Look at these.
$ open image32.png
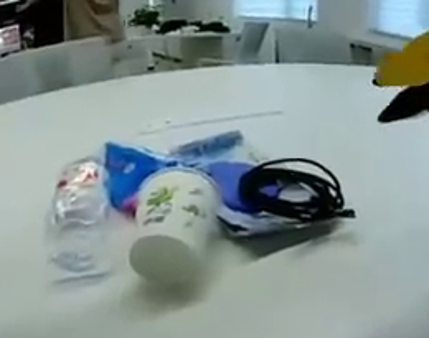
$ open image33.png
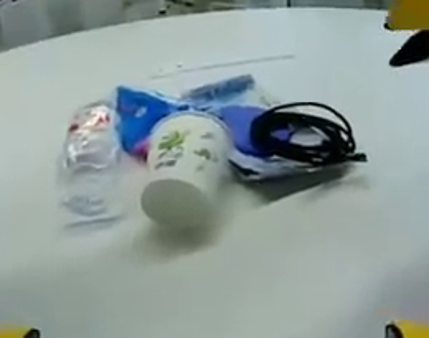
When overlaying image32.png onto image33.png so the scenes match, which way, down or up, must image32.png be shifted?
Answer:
up
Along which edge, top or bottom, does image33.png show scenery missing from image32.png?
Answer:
bottom
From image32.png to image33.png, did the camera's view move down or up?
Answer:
down
